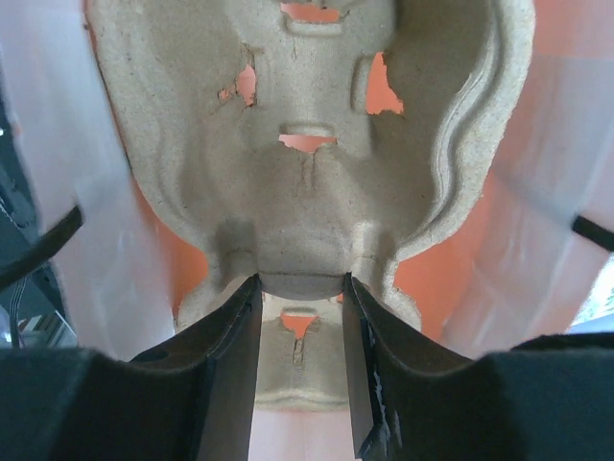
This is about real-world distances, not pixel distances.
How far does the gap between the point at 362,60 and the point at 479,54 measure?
46 millimetres

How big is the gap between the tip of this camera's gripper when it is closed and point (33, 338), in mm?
399

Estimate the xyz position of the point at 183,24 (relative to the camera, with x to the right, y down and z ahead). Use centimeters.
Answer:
(-3.1, -5.3, 9.5)

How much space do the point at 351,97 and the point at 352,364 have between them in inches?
3.68

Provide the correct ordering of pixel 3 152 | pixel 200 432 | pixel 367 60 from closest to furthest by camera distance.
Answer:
1. pixel 200 432
2. pixel 367 60
3. pixel 3 152

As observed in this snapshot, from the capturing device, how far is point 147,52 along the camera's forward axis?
9.2cm

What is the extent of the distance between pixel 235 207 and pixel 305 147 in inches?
1.53

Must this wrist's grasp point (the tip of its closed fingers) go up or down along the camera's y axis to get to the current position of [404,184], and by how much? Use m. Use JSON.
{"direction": "up", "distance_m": 0.037}

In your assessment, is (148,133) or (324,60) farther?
(324,60)

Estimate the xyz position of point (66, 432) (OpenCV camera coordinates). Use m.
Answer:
(-0.021, 0.017, 0.032)

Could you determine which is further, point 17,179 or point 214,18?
point 17,179

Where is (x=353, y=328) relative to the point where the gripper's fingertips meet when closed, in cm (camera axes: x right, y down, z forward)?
(1.5, 0.8, -4.0)

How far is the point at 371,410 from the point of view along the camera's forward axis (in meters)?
0.078

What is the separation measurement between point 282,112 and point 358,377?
3.73 inches

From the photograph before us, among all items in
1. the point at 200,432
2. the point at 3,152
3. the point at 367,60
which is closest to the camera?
the point at 200,432

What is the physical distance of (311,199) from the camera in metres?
0.138

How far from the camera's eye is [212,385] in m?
0.065

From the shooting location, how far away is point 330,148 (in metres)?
0.148

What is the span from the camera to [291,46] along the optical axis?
126mm

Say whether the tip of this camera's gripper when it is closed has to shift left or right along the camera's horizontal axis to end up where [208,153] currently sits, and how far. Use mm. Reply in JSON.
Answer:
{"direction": "left", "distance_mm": 31}

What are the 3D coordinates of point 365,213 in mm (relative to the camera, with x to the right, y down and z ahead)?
(21, -8, 139)

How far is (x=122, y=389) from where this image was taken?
0.041 metres

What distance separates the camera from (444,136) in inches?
4.31

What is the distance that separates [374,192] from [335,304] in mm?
50

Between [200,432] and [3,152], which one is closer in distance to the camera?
[200,432]

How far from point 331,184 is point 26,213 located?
326 mm

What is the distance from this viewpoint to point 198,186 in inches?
4.78
